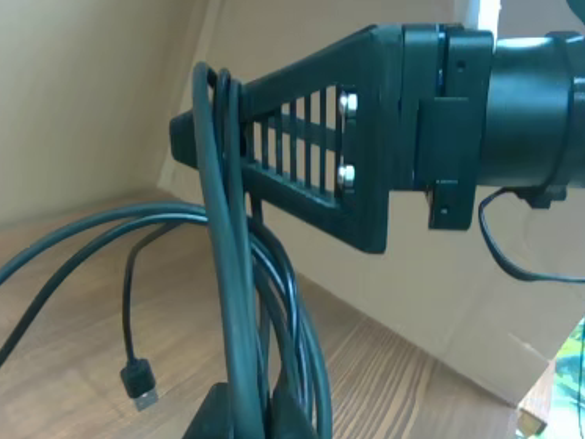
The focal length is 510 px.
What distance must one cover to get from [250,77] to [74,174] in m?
0.36

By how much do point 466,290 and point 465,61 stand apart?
748 millimetres

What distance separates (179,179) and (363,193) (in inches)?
37.17

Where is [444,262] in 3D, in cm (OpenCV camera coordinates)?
(25.0, 7.2, 86.1)

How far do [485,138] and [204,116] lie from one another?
9.9cm

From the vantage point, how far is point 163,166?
1073mm

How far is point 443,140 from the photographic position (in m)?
0.17

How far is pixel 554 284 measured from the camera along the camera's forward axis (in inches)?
31.18

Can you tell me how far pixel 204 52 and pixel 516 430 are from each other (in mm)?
844

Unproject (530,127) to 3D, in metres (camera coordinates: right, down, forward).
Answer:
(0.081, -0.031, 0.181)

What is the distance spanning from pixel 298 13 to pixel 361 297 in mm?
511

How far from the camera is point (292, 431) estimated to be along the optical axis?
0.07 meters

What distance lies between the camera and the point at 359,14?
0.82 metres

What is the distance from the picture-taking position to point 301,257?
3.227 ft

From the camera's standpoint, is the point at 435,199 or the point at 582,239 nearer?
the point at 435,199

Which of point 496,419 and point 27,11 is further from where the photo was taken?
point 496,419

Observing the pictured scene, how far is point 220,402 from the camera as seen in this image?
0.269 ft

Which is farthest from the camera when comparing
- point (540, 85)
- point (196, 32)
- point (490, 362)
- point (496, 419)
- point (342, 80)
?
point (196, 32)

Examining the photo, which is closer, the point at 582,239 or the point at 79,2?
the point at 79,2

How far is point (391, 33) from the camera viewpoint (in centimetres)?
15.1

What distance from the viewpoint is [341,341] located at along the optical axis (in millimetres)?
835

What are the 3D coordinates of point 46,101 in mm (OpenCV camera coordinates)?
(-367, -176, 734)

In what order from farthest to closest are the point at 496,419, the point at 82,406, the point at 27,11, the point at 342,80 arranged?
the point at 496,419
the point at 27,11
the point at 82,406
the point at 342,80
